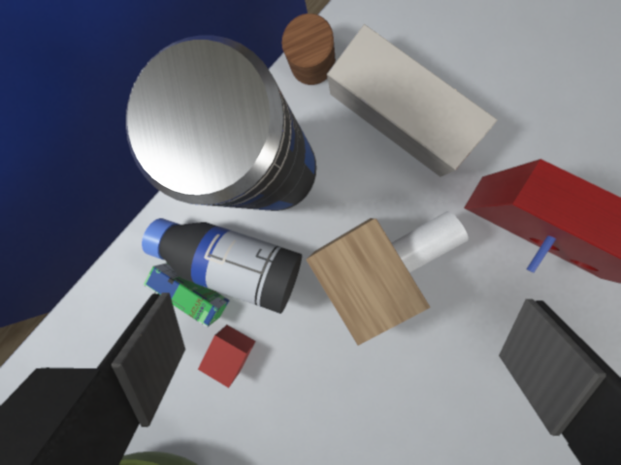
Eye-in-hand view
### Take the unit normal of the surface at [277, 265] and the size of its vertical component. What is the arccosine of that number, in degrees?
37

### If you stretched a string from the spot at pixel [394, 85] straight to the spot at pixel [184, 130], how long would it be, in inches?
5

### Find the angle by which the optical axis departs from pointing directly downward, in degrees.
8

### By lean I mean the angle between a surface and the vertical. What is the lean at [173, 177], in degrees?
90

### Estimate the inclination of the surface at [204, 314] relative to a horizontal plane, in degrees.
0

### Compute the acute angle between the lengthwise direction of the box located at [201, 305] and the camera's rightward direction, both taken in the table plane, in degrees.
31

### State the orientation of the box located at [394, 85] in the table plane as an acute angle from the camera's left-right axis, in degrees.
38

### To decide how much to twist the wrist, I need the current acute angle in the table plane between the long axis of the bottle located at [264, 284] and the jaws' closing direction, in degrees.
17

